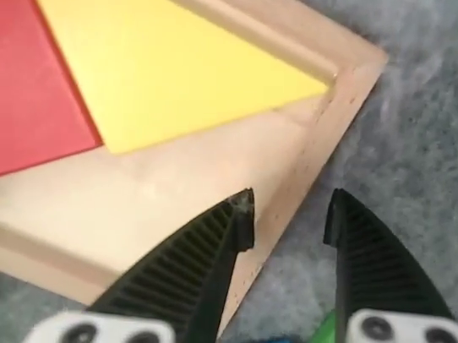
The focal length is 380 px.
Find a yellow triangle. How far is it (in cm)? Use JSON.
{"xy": [160, 64], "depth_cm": 11.2}
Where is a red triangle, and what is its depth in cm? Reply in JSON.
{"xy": [35, 98], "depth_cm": 11.2}
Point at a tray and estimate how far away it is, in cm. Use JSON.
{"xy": [291, 18], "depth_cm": 10.9}
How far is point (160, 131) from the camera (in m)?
0.118
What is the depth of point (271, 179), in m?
0.129
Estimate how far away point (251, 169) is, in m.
0.127
